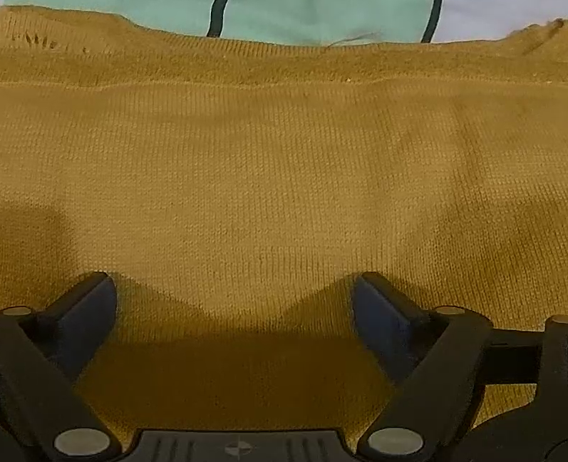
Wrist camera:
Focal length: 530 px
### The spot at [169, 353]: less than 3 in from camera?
No

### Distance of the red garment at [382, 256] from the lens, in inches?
There isn't a red garment in this view.

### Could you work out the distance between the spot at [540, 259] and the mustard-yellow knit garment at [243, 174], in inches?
~3.7 in

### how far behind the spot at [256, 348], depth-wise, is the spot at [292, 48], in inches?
~2.1 in

